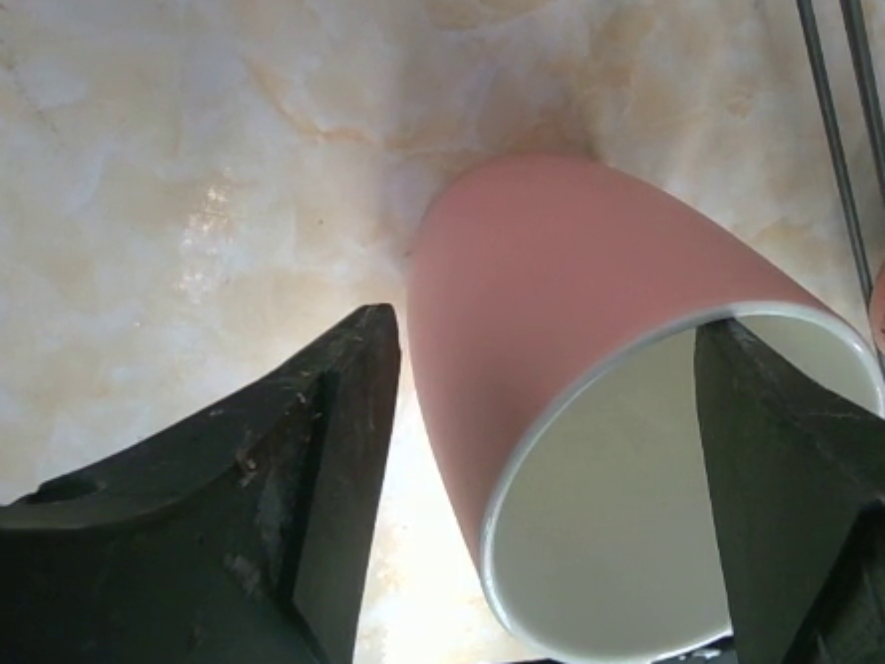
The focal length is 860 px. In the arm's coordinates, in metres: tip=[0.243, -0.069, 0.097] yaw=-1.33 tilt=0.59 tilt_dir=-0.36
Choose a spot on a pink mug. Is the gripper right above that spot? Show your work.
Pink mug: pixel (577, 272)
Going straight down, the gripper lands at: (540, 334)
Gap right in the picture ≈ 0.008 m
Gap up in the picture ≈ 0.008 m
Picture right, in the arm's axes = (cos(yaw), sin(yaw)) = (cos(-1.33), sin(-1.33)) = (0.238, -0.971)
Picture up, in the arm's axes = (-sin(yaw), cos(yaw)) = (0.971, 0.238)
Move = gap right × picture right + gap up × picture up = 0.008 × (0.238, -0.971) + 0.008 × (0.971, 0.238) = (0.010, -0.006) m
Target = tip + move = (0.243, -0.069) + (0.010, -0.006) = (0.253, -0.075) m
Distance to move = √(0.010² + (-0.006)²) = 0.012 m
Lined up (within 0.02 m)? 0.012 < 0.02, so yes
